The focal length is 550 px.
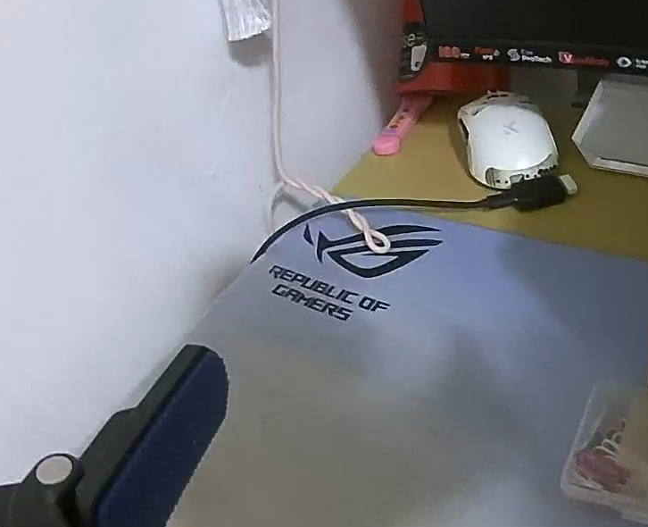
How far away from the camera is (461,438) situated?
23.3 centimetres

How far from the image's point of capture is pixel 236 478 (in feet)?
0.827

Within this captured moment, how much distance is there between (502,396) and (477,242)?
114 mm

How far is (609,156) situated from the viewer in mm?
329

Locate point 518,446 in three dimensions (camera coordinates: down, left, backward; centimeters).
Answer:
(8.1, -8.0, -22.0)

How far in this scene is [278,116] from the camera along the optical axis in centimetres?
40.6

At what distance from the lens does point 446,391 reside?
0.254 m

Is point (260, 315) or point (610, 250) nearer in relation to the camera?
point (610, 250)

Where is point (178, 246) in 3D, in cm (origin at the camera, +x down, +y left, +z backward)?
(-1.0, 9.9, -36.4)

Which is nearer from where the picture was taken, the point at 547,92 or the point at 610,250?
the point at 610,250

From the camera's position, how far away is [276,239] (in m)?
0.386

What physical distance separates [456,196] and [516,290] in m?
0.102

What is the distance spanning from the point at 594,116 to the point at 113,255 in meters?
0.321

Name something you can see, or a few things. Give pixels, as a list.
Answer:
- clear plastic case (634, 454)

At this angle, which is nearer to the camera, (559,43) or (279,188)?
(559,43)

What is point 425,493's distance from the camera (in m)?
0.218

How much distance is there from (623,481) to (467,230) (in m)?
0.198

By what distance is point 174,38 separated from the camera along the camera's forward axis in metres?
0.324
